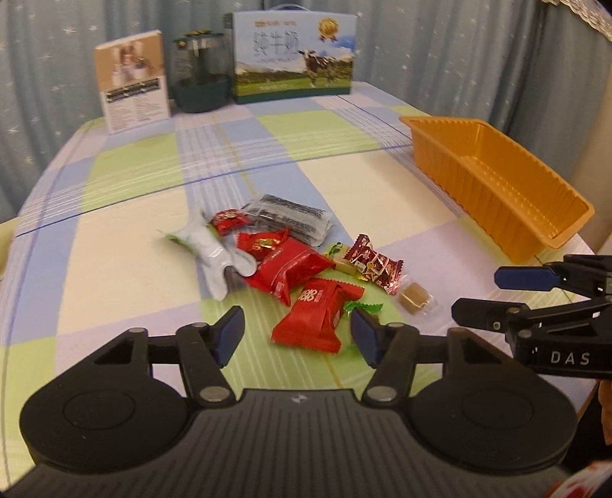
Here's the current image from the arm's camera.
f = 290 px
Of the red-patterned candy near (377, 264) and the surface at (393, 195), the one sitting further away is the surface at (393, 195).
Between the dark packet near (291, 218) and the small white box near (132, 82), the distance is 0.444m.
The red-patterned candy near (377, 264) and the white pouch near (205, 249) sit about 0.145m from each other.
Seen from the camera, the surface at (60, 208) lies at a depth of 0.296m.
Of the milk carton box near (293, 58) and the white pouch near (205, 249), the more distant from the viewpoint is the milk carton box.
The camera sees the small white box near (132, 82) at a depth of 0.414m.
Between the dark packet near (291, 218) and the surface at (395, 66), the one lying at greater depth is the surface at (395, 66).
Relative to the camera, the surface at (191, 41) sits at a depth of 0.410m.
